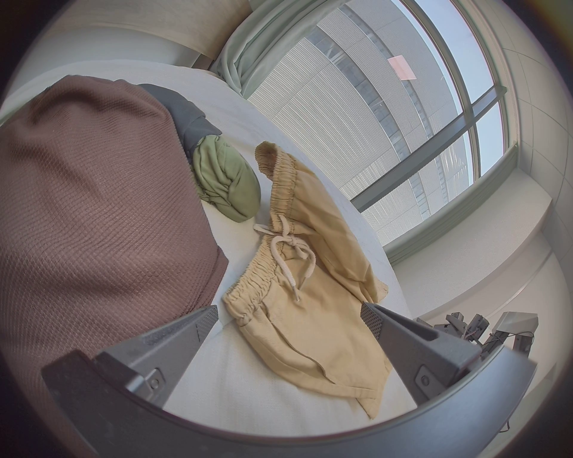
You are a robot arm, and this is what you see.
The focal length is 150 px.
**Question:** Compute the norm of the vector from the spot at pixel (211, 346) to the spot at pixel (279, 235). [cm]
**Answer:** around 14.3 centimeters

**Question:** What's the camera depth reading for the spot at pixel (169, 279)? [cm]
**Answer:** around 7.3 centimeters

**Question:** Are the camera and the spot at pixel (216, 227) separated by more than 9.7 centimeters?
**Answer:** yes

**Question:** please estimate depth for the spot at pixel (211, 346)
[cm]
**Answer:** around 9.3 centimeters

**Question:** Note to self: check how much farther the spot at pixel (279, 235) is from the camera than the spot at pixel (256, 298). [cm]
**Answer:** around 7.0 centimeters

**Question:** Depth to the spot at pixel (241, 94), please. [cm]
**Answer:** around 76.5 centimeters

